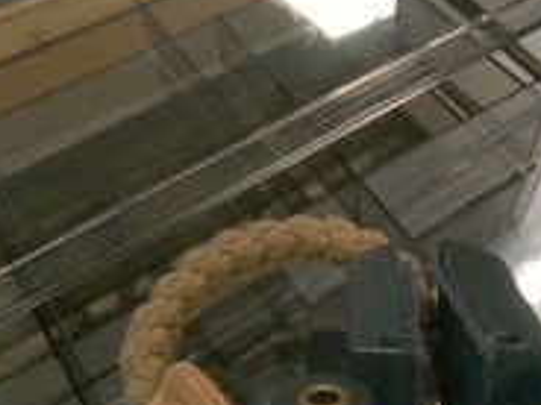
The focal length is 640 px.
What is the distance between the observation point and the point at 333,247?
0.11 m

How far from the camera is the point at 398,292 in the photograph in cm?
8.8

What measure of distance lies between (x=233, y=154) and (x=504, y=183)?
0.11m

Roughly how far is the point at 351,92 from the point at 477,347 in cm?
7.5

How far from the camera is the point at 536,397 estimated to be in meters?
0.07

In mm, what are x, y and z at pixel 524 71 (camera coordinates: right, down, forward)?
(73, -37, 178)

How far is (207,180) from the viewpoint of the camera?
4.95 inches

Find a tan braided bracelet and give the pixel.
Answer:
[233, 280]

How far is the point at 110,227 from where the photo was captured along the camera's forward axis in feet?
0.41

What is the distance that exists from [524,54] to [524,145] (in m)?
0.03

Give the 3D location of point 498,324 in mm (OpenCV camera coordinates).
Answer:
(29, 15, 77)

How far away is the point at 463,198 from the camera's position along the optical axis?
193 millimetres

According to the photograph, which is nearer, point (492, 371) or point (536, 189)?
point (492, 371)

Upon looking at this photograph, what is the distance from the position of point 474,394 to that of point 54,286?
0.08 meters

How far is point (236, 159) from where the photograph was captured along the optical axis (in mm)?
129

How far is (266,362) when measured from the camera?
0.656 ft
